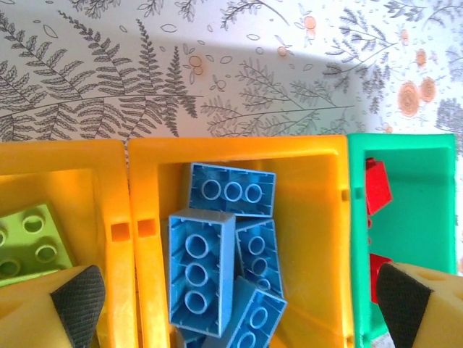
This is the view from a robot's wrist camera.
Q1. Nudging the lime legos at pixel (30, 243) sideways with fingers on its right side in the camera's view: toward the gripper or away from the gripper?
A1. Away from the gripper.

Q2. Seen from the wrist camera, should the robot steer its gripper right or left to retreat from the red bricks at pixel (377, 184)?
A2. Left.

Q3. If the camera panned right, would the green bin at pixel (405, 141)'s distance from the centre of the view grow?
A3. No.

Q4. With the camera turned upside down around its lens axis, which side of the red bricks at pixel (377, 184) would the lime legos at pixel (30, 243) be on, right or left?
A4. Right.

